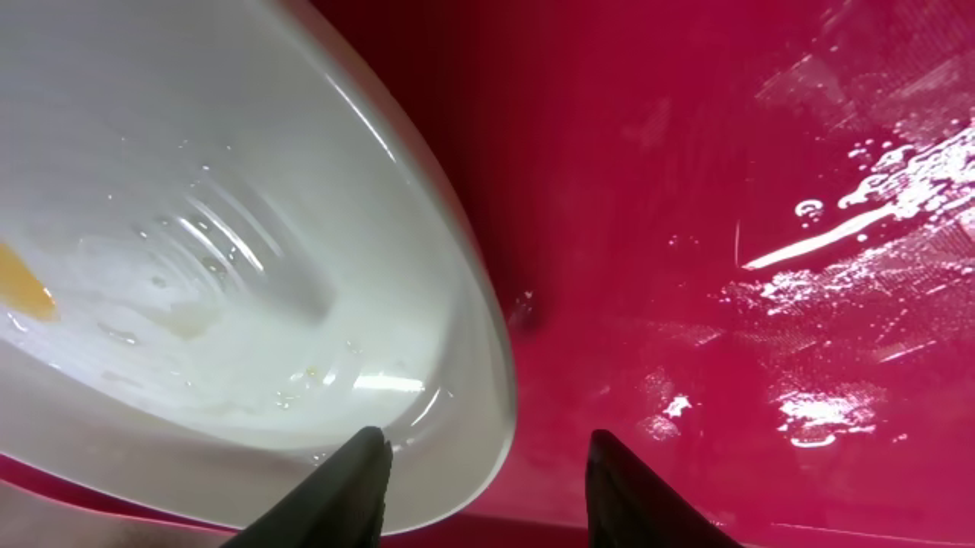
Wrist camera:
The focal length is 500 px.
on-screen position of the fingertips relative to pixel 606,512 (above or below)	above
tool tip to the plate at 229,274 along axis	24 millimeters
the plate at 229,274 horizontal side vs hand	left
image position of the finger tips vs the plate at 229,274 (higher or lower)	lower
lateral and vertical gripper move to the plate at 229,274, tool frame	left: 55 millimeters, then up: 26 millimeters
